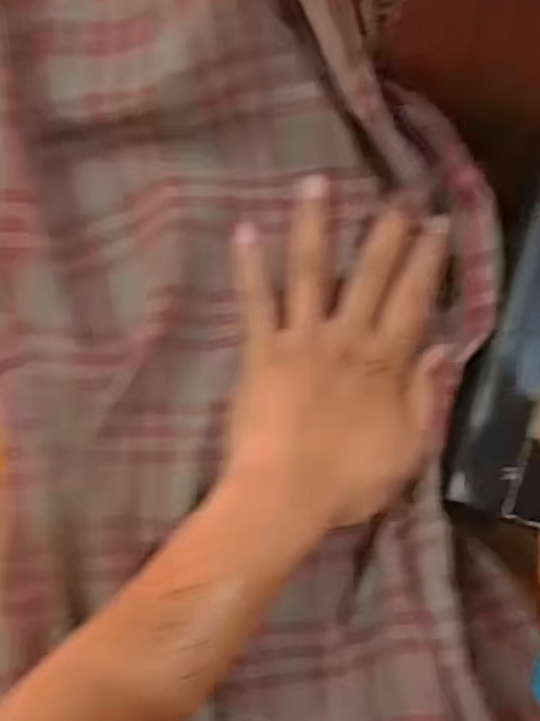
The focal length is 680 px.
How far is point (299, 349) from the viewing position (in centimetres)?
34.8

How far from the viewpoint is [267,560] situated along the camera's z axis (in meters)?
0.292

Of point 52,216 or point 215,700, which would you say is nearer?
point 215,700

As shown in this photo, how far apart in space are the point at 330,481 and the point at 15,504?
0.149 meters

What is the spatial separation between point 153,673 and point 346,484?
0.123 meters

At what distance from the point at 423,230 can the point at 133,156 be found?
0.156 m

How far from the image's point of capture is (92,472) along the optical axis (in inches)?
12.52

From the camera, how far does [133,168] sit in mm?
382

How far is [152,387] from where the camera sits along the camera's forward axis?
0.338 m

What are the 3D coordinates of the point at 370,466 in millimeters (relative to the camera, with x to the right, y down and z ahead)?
(46, 54, 321)

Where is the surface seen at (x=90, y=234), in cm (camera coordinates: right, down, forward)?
(-9.7, -6.1, 37.4)

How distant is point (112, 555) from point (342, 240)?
20.2cm

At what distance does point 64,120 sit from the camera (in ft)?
1.224

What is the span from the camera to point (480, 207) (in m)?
0.364

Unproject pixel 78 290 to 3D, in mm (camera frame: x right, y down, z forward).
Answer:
(-100, -32, 358)

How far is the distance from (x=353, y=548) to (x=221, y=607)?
3.62 inches

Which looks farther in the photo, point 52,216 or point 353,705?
point 52,216

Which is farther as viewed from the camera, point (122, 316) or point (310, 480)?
point (122, 316)

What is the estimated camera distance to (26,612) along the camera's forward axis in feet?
0.984

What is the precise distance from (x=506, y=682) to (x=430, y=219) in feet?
0.785

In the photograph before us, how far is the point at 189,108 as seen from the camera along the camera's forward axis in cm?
37.2
